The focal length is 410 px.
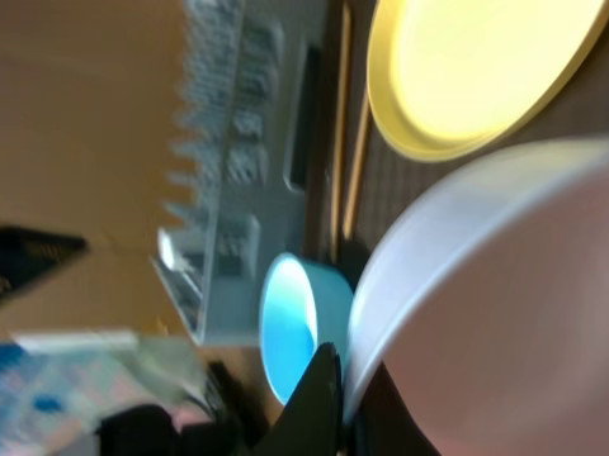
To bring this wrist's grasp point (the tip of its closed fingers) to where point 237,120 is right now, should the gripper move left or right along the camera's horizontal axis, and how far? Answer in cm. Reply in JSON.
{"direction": "left", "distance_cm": 7.1}

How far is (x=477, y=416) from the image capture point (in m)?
0.130

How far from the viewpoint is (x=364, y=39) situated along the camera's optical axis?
0.361 meters

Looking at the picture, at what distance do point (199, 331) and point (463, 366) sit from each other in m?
0.321

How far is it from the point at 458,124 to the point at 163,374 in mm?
1006

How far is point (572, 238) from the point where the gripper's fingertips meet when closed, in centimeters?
8.0

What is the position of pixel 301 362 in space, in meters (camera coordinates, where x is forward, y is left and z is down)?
(0.387, 0.002, 0.126)

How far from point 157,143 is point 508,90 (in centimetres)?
90.3

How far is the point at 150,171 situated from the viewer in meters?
0.987

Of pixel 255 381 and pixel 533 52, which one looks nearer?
pixel 533 52

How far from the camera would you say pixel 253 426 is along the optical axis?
0.535 metres

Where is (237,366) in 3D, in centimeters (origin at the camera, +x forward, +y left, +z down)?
(62.4, 9.7, 20.7)

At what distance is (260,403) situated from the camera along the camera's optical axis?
20.69 inches

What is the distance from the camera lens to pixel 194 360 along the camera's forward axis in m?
1.074

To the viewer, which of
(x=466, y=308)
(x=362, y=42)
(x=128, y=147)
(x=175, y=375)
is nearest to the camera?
(x=466, y=308)

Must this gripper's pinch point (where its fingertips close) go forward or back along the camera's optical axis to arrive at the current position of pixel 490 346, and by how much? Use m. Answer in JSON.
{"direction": "forward", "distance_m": 0.034}

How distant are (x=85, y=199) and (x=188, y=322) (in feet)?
1.969

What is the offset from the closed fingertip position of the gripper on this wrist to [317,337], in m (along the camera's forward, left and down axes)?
(0.200, -0.002, 0.044)

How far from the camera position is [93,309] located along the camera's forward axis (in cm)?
96.3

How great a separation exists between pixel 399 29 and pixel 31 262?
0.337 m

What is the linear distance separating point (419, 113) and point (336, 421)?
0.256 m

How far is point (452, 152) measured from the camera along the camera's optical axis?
0.241m

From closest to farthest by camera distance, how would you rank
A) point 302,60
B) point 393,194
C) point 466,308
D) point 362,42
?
point 466,308 → point 393,194 → point 362,42 → point 302,60

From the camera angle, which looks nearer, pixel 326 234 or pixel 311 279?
pixel 311 279

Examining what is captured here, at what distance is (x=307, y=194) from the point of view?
0.419m

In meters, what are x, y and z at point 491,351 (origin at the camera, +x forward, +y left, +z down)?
(0.129, -0.061, 0.040)

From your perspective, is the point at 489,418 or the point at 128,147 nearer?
the point at 489,418
